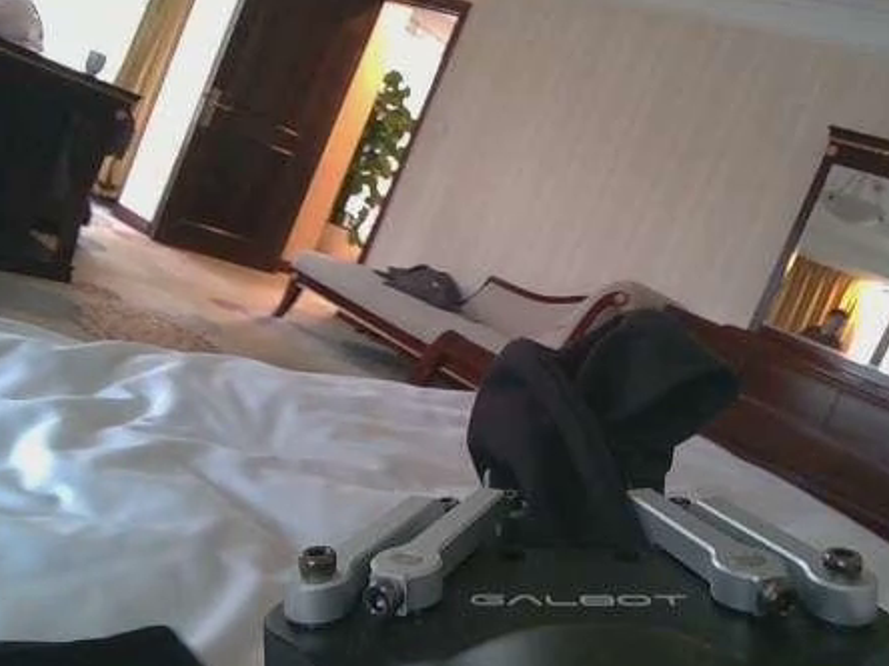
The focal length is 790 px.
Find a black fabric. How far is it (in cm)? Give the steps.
Pixel: (423, 281)
Opposite edges: (389, 269), (463, 298)
Size in pixels = sqrt((463 - 389)^2 + (298 - 269)^2) = 79 px
Actual size ≈ 45.4 cm
Depth = focal length * actual size / size in pixels = 790 * 45.4 / 79 = 454.0 cm
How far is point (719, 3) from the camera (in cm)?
395.8
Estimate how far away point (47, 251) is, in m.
3.209
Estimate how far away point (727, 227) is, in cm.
374.4
